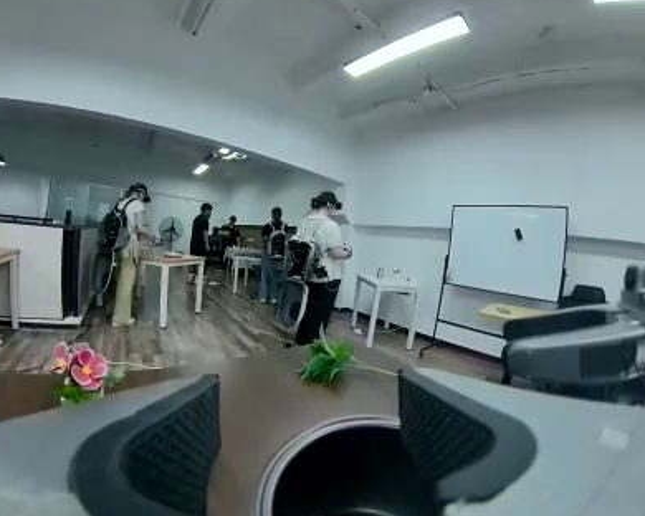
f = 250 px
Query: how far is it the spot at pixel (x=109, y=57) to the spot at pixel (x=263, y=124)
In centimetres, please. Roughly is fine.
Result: About 186 centimetres apart.
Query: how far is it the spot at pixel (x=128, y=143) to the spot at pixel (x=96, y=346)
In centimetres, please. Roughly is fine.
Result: About 463 centimetres apart.
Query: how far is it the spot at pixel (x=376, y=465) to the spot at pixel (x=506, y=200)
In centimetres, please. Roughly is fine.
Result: About 289 centimetres apart.
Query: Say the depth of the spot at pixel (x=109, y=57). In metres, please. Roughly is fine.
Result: The camera is 1.53 metres from the spot at pixel (x=109, y=57).
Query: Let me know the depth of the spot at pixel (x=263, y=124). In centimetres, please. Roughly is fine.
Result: 276 centimetres, roughly.
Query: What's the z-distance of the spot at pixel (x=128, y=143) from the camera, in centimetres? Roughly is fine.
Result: It's 411 centimetres away.
